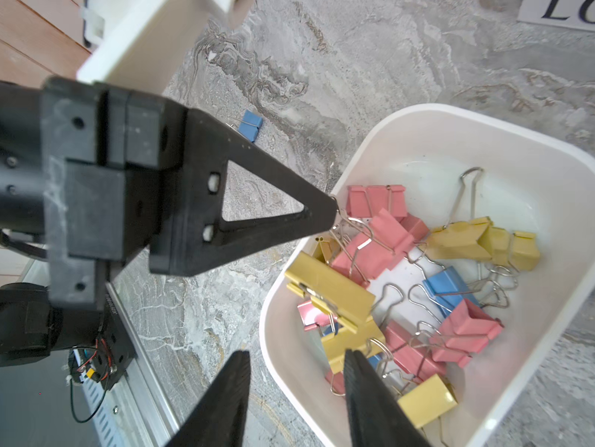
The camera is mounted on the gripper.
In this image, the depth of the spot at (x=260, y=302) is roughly 0.298 m.
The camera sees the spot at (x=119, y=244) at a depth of 0.073 m.
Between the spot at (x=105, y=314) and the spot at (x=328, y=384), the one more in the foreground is the spot at (x=328, y=384).
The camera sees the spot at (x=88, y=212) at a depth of 0.071 m.
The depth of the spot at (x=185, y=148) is 0.089 m.
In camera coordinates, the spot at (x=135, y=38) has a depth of 0.080 m.
